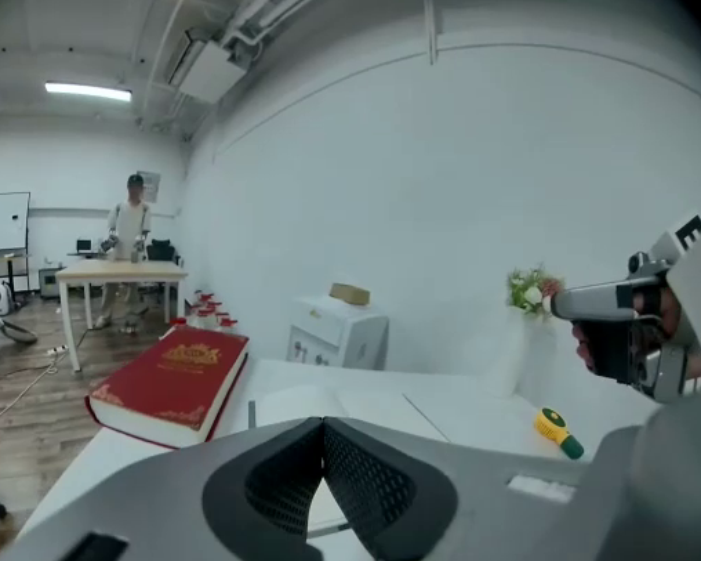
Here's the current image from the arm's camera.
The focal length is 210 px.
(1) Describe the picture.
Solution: A gripper's dark fingertips are over a white table with a thick red book, a white box, flowers in a white vase and a yellow and green object, while a person stands at another table in the background.
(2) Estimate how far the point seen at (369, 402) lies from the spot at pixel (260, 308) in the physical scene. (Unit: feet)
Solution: Just about 4.3 feet.
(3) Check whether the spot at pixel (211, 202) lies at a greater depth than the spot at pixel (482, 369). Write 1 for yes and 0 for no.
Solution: 1
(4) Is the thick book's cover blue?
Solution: No, it's red.
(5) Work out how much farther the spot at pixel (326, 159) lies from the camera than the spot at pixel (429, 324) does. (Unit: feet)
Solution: Depth difference is 1.2 feet.
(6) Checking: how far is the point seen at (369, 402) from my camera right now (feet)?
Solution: The camera is 1.2 feet from the point seen at (369, 402).
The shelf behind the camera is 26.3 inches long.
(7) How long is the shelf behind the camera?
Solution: 26.3 inches
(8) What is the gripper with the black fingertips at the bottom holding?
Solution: Nothing that can be seen.
